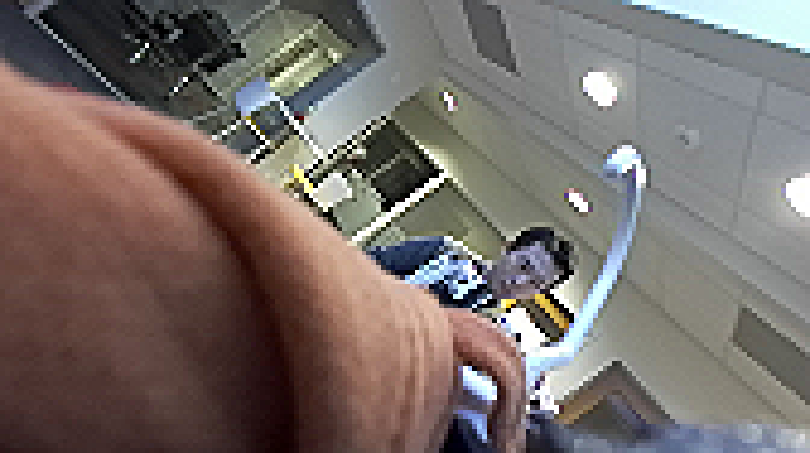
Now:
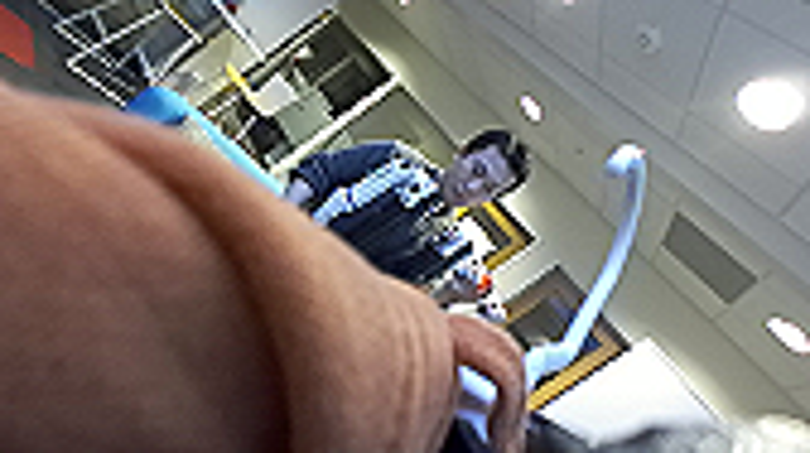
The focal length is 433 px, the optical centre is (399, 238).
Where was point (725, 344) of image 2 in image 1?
out of view
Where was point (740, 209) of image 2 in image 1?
[809, 303]
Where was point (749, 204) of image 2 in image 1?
out of view
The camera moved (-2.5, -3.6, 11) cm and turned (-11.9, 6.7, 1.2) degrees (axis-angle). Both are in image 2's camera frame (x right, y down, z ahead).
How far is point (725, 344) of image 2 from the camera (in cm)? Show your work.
In image 1: out of view, so can't triangulate
Depth by eye ≈ 326.7 cm
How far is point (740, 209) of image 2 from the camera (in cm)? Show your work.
In image 1: (809, 303)
Lens distortion: small
Corrected for the turn = (809, 303) rotated by (11.9, -6.7, -1.2) degrees = (720, 203)
Shift in x = 720 − 740 = -20 px
Pixels from centre = 720 − 399 = 321 px
Depth = (focal length × move right − pixels from centre × move ahead) ÷ shift = (433 × (-2.5) − 321 × 11) ÷ (-20) = (-1082.5 − 3531) ÷ (-20) = -4613.5 ÷ (-20) = 230.7 cm
